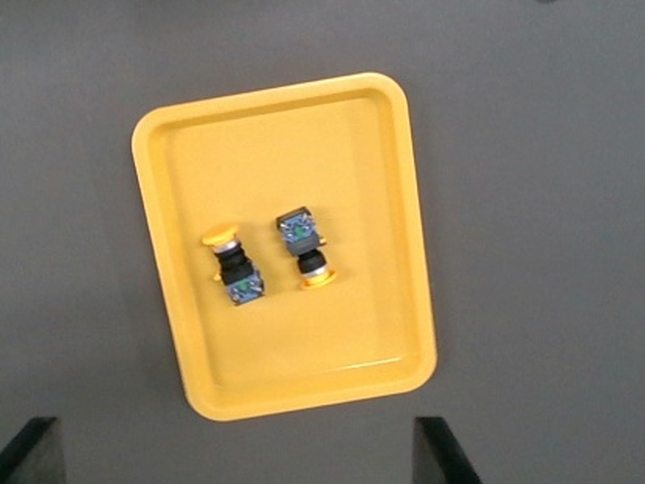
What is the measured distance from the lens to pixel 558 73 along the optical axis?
0.609m

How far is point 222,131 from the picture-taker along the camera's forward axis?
59.0cm

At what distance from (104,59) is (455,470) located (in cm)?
54.8

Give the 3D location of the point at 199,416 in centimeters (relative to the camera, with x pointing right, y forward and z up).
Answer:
(-13.9, 66.8, -19.6)

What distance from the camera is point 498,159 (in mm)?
626

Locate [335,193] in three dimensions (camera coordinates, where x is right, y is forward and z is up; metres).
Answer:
(0.012, 0.618, 0.050)

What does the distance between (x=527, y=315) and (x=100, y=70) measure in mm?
514

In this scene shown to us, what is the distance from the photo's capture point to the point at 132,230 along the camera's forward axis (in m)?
0.609

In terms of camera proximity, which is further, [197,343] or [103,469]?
[103,469]

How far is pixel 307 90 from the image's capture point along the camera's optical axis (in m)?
0.567

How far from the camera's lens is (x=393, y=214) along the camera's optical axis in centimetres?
62.7

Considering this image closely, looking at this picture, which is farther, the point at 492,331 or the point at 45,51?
the point at 492,331

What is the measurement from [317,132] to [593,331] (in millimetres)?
373

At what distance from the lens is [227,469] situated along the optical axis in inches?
27.08

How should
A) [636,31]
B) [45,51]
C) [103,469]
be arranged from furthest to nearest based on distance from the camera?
[103,469], [636,31], [45,51]

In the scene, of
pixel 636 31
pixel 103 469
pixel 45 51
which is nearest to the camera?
pixel 45 51

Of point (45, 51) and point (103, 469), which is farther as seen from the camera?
point (103, 469)

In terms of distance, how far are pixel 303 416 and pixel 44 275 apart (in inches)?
12.72

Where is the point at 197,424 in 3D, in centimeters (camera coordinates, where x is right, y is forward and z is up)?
(-14.2, 67.0, -20.5)

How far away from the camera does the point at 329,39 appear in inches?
22.83

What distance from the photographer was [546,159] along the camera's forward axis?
63.0cm

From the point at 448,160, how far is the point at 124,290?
36.4 centimetres

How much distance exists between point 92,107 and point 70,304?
211 millimetres
